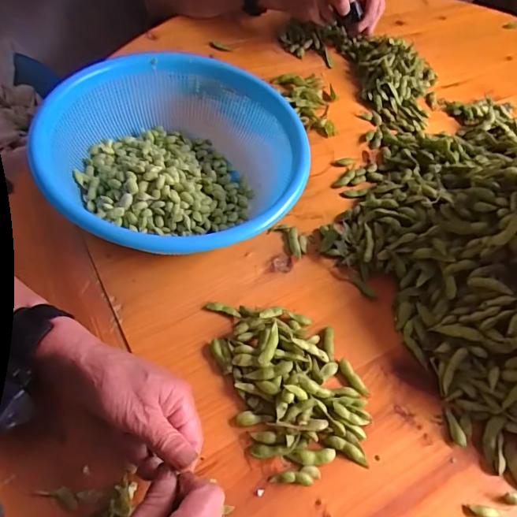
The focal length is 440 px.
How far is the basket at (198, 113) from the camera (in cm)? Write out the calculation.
Opposite edges: (27, 153), (311, 153)
Physical size ≈ 31.4 cm
Apparent size = 311 - 27 = 284 px
Distance from the camera = focal length × physical size / apparent size = 440 × 31.4 / 284 = 48.6 cm
